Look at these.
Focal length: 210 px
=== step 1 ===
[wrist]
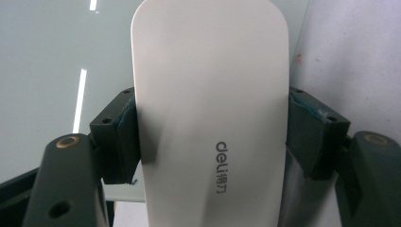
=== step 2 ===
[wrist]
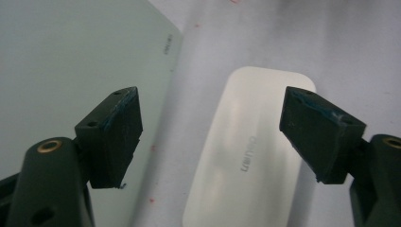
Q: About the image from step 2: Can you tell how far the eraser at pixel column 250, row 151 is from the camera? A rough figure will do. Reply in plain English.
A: Along the camera's viewing axis, the eraser at pixel column 250, row 151 is 14cm out.
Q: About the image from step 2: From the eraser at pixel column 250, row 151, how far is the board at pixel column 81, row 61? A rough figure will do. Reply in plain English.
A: From the eraser at pixel column 250, row 151 to the board at pixel column 81, row 61 it is 13cm.
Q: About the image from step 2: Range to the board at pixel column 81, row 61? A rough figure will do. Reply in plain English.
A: Seen from the camera, the board at pixel column 81, row 61 lies at a depth of 14cm.
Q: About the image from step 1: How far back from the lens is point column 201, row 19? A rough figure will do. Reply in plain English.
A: The depth of point column 201, row 19 is 8cm.
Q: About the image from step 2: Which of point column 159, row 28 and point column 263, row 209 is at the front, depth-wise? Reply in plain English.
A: Looking at point column 159, row 28 and point column 263, row 209, the camera sits closer to point column 263, row 209.
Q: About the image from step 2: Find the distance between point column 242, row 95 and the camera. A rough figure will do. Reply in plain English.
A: The estimated depth of point column 242, row 95 from the camera is 16cm.
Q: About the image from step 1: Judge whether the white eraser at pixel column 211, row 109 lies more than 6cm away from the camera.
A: yes
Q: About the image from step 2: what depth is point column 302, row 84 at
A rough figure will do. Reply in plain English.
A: Point column 302, row 84 sits 15cm from the camera.
